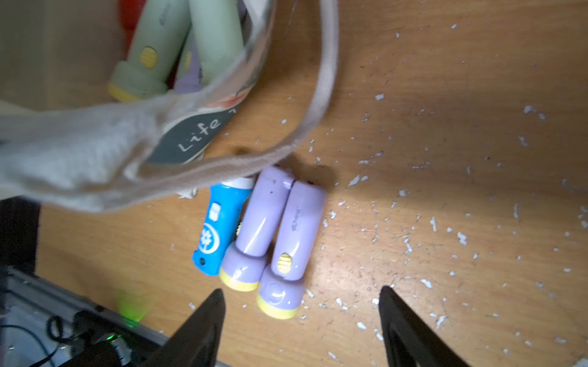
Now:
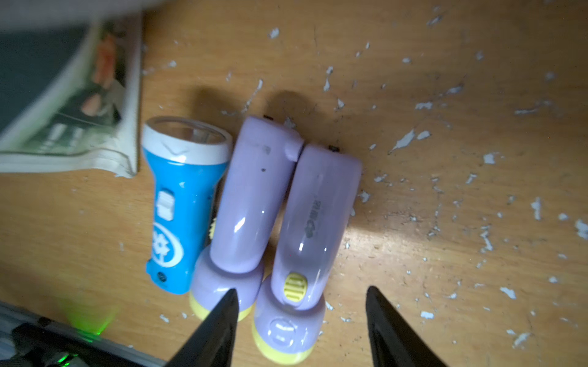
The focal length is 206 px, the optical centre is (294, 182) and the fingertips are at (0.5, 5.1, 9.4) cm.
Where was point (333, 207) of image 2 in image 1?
[310, 216]
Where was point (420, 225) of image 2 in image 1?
[366, 234]
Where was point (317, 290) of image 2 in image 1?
[299, 269]
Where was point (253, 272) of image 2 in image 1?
[261, 258]
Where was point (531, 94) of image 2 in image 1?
[418, 158]
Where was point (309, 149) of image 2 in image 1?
[297, 182]
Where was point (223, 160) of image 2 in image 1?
[250, 187]
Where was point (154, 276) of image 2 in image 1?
[197, 261]
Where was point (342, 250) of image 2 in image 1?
[319, 250]
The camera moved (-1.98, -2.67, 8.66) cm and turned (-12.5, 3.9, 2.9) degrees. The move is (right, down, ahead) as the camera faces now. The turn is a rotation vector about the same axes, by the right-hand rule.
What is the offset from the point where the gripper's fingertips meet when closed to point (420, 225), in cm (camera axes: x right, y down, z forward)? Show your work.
Same point in image 1: (366, 234)
Lens distortion: small
With the camera's turn undone = (366, 234) rotated by (12.5, -3.9, -2.9) degrees = (350, 184)
Disparity in x = 350 − 420 = -70 px
Pixels from centre = 350 − 294 = 56 px
Depth = (focal length × move right − pixels from centre × move ahead) / disparity = (206 × (-1.98) − 56 × 8.66) / (-70) = (-407.88 − 484.96) / (-70) = -892.84 / (-70) = 12.8 cm
Right of the camera ≈ 7.8 cm
Down from the camera ≈ 2.5 cm
From the fingertips = (right, down, depth) − fingertips = (7.8, 2.5, 12.8) − (0.5, 5.1, 9.4) = (7.3, -2.6, 3.4) cm
Between the fingers? no
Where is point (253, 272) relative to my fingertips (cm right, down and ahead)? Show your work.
Same point in image 1: (261, 258)
Lens distortion: small
With the camera's turn undone = (261, 258) rotated by (12.5, -3.9, -2.9) degrees = (251, 212)
Disparity in y = 212 − 272 = -60 px
Pixels from centre = 212 − 182 = 30 px
Depth = (focal length × move down − pixels from centre × move ahead) / disparity = (206 × (-2.67) − 30 × 8.66) / (-60) = (-550.02 − 259.8) / (-60) = -809.82 / (-60) = 13.5 cm
Right of the camera ≈ -2.7 cm
Down from the camera ≈ 5.5 cm
From the fingertips = (right, down, depth) − fingertips = (-2.7, 5.5, 13.5) − (0.5, 5.1, 9.4) = (-3.2, 0.4, 4.1) cm
Between the fingers? no
